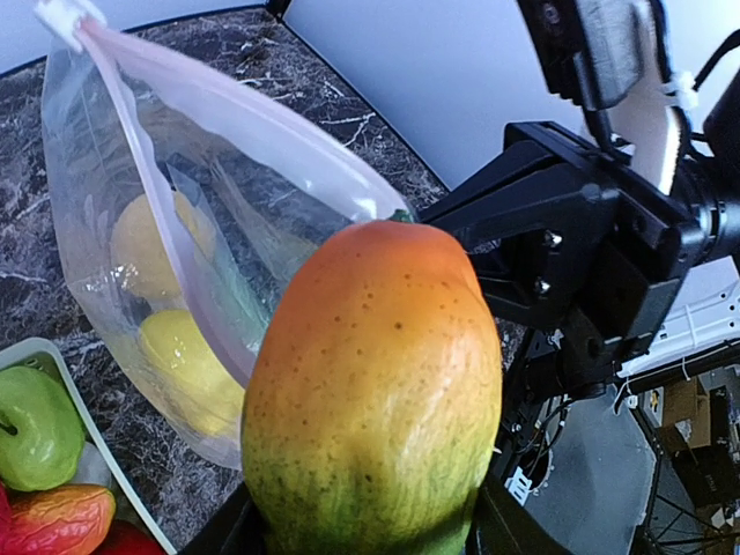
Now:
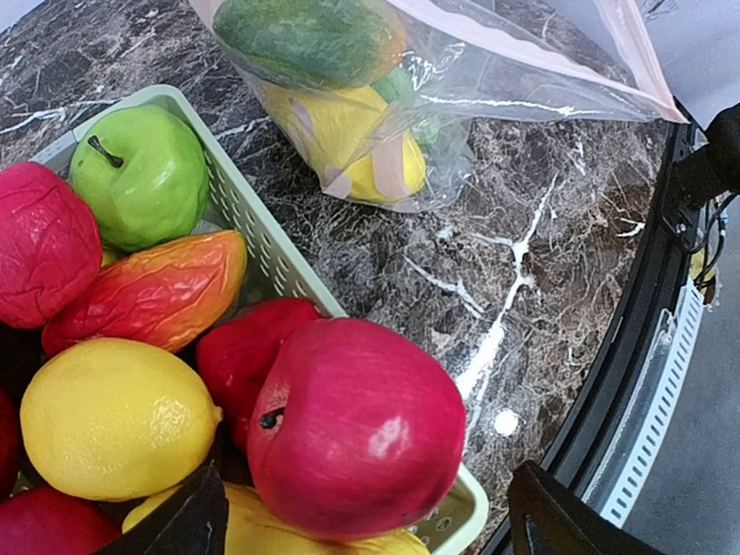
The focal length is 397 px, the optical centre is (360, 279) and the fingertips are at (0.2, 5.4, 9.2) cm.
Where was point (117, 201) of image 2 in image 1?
[16, 469]
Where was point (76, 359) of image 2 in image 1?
out of view
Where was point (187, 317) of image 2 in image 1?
[75, 552]
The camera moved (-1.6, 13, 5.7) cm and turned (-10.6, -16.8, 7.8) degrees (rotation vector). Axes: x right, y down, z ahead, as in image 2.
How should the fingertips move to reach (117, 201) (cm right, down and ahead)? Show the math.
Same point in image 1: (16, 469)
Lens distortion: too large to triangulate
Estimated depth ≈ 15.4 cm
Right of the camera ≈ -11.0 cm
Down from the camera ≈ -3.5 cm
From the fingertips = (right, down, depth) - fingertips = (-11.0, -3.5, 15.4) - (0.2, 5.4, 9.2) = (-11.2, -8.9, 6.2) cm
Between the fingers? no
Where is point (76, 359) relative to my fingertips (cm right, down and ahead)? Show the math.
Same point in image 1: out of view, so can't triangulate
Estimated depth ≈ 11.5 cm
Right of the camera ≈ -10.1 cm
Down from the camera ≈ 2.9 cm
From the fingertips = (right, down, depth) - fingertips = (-10.1, 2.9, 11.5) - (0.2, 5.4, 9.2) = (-10.3, -2.5, 2.3) cm
Between the fingers? no
